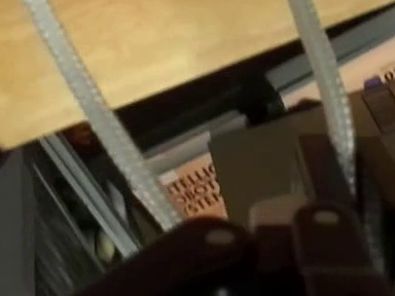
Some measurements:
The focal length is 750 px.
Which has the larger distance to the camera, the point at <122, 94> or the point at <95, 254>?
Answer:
The point at <95, 254> is deeper.
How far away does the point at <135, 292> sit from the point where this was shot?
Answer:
I'd say 10.7 cm.
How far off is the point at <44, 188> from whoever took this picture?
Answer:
I'd say 161.9 cm.
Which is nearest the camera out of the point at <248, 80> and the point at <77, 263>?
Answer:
The point at <248, 80>, by the look of it.
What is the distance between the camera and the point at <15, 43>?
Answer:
That's 44.5 cm.
